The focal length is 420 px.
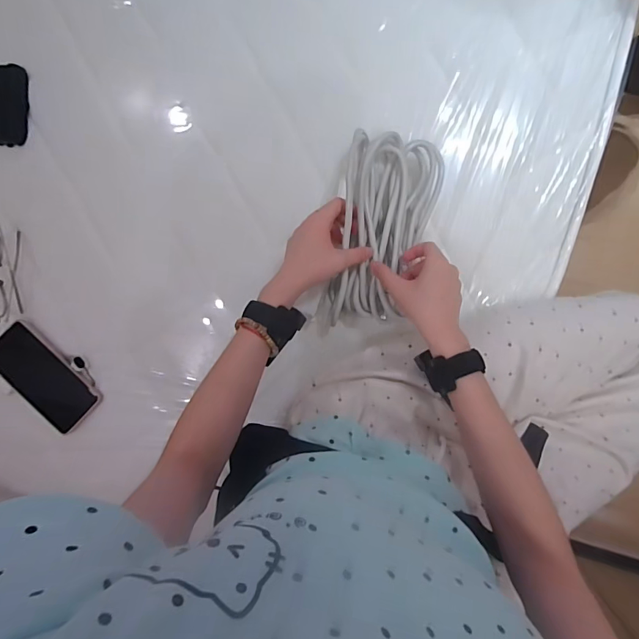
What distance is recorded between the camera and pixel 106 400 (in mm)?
624

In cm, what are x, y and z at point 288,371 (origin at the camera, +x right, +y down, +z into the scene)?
(-4.2, 7.2, 59.5)

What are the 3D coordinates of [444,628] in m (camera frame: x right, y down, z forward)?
(0.063, 0.154, 0.215)

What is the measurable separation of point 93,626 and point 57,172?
2.067 feet

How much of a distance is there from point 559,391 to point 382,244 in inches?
11.02

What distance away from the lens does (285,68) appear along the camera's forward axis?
0.549 meters

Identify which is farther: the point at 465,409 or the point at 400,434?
the point at 400,434

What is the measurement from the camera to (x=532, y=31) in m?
0.507

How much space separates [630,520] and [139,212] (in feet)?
4.142

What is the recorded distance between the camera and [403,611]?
21.2cm

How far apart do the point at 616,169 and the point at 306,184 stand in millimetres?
864

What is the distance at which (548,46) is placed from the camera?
50.7 centimetres

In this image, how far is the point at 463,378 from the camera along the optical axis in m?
0.396

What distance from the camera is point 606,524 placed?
103.0 centimetres

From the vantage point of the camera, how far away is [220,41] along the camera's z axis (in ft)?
1.864

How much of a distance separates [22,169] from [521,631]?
782 millimetres

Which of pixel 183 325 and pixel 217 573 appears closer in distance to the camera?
pixel 217 573

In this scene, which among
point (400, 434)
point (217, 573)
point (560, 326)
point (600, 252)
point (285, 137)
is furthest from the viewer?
point (600, 252)

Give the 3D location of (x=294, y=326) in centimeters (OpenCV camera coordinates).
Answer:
(-2.8, 0.7, 48.0)

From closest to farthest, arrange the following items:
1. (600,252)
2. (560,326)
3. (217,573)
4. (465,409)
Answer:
(217,573) → (465,409) → (560,326) → (600,252)

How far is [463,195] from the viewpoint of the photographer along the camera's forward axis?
53.5 cm

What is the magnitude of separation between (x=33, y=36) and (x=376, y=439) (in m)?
0.751

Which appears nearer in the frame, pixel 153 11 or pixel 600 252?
pixel 153 11
